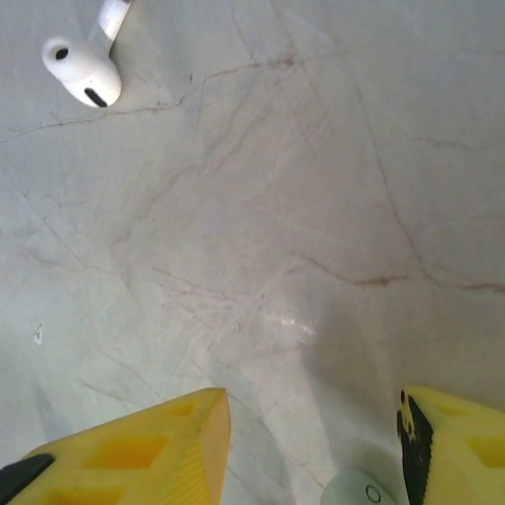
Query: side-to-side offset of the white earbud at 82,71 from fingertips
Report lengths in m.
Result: 0.063 to the left
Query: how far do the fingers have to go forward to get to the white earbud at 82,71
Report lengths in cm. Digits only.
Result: 5.3
